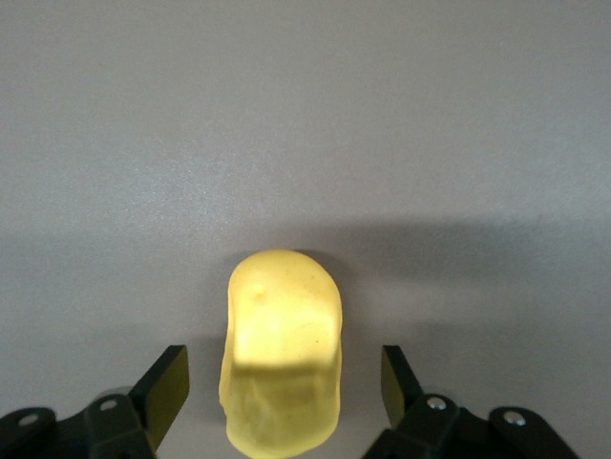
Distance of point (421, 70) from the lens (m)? ~0.183 m
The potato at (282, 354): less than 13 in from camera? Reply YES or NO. YES
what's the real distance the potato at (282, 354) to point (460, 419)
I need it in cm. ~7.1 cm
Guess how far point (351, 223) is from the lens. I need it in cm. ~18.5 cm
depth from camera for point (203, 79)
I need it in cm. ~18.6 cm
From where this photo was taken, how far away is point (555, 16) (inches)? ~7.1 in
